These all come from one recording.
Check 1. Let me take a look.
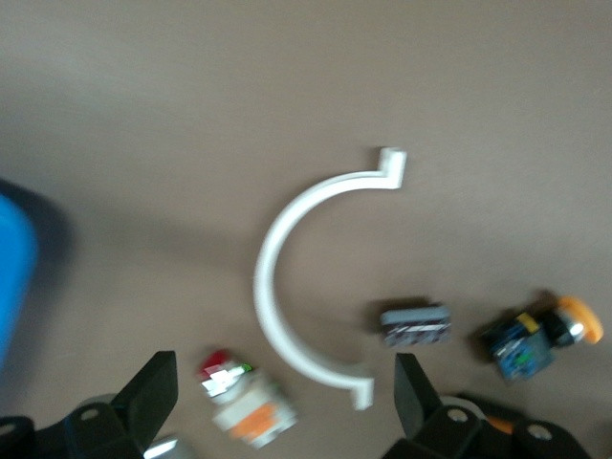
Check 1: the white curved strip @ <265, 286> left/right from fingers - left: 2.0 cm
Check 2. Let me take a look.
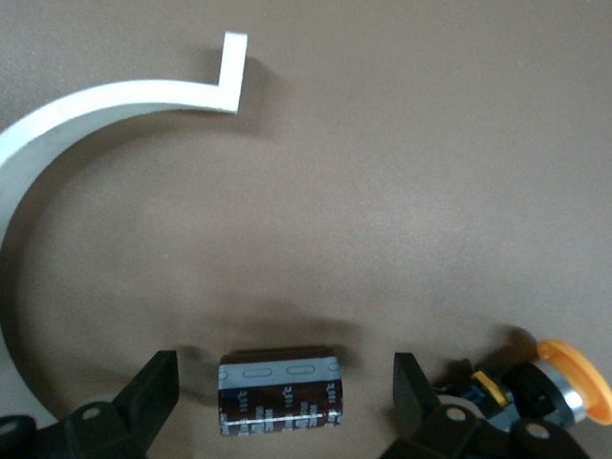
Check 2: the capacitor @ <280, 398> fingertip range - 3.2 cm
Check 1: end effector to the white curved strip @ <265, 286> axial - 9.5 cm
